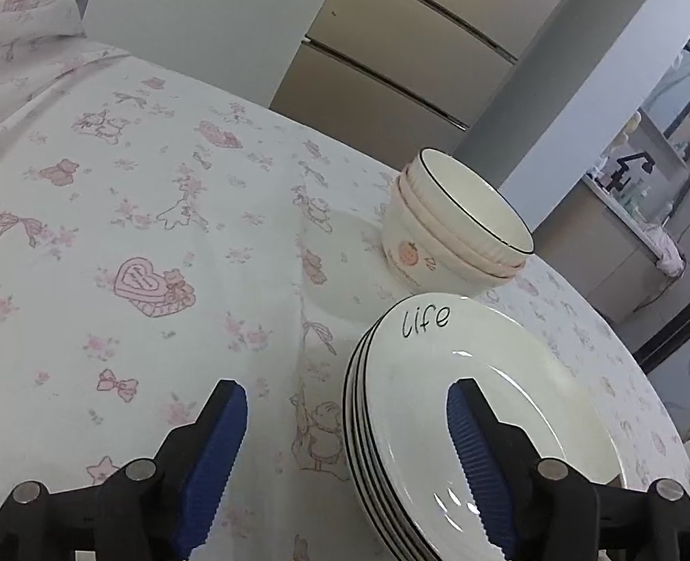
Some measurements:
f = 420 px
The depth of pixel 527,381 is 11 in.
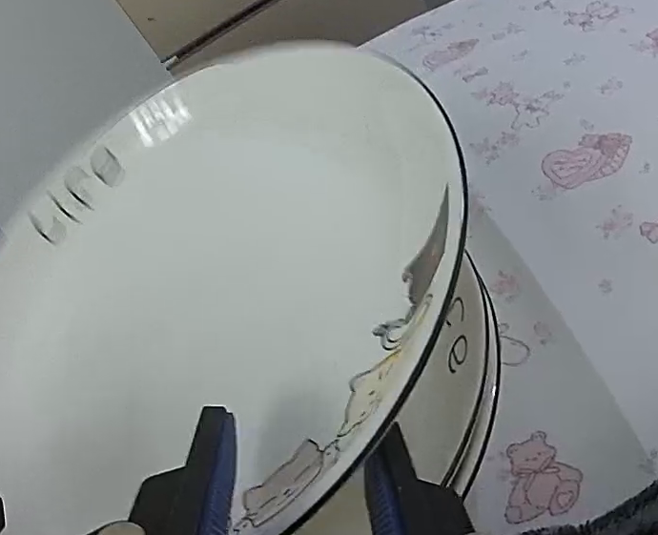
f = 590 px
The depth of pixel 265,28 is 42 in.
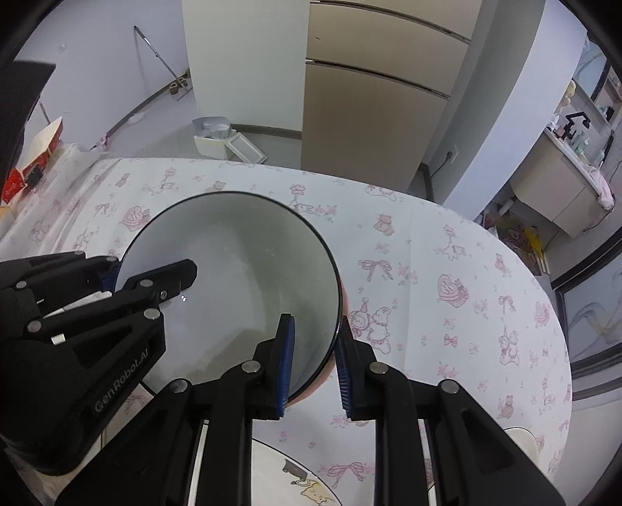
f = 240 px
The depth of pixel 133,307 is 3 in.
